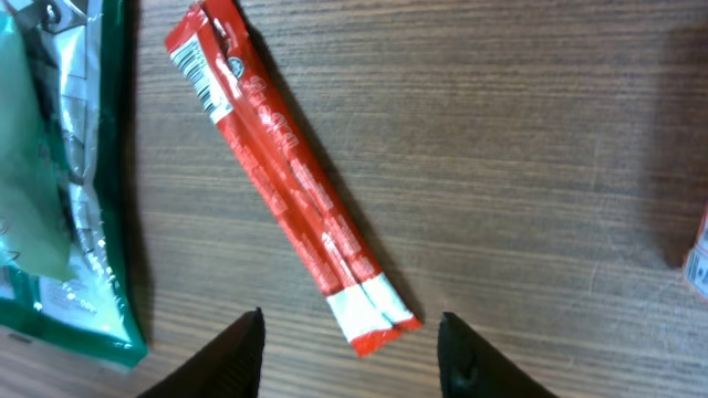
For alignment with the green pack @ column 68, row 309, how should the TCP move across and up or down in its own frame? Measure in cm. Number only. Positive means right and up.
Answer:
[-16, -7]
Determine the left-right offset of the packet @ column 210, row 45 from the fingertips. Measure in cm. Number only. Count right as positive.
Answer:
-5
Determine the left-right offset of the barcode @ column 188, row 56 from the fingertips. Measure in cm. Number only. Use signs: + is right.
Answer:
-6
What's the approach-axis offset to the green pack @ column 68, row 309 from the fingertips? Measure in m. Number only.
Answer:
0.09
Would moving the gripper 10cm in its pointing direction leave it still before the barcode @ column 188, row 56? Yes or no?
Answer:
no
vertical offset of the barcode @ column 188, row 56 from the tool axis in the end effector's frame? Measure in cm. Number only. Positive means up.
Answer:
6
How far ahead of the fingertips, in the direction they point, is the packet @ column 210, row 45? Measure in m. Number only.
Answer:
0.07
